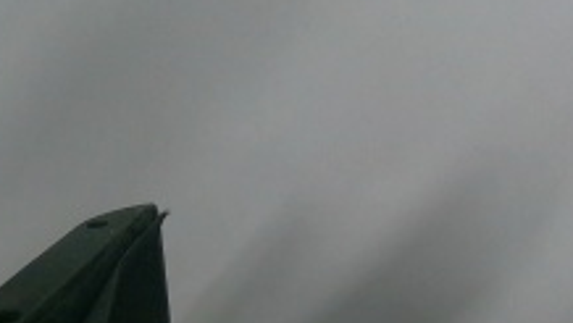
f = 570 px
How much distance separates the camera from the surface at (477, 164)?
13.2 centimetres
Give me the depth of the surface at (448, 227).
13.1 centimetres
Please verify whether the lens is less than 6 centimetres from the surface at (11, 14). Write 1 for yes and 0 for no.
0
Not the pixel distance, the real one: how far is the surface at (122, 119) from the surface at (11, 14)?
3.2 centimetres
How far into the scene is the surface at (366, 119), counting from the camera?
13.2 centimetres
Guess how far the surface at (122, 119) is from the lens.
13.2 centimetres
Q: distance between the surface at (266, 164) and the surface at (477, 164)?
4.9 centimetres
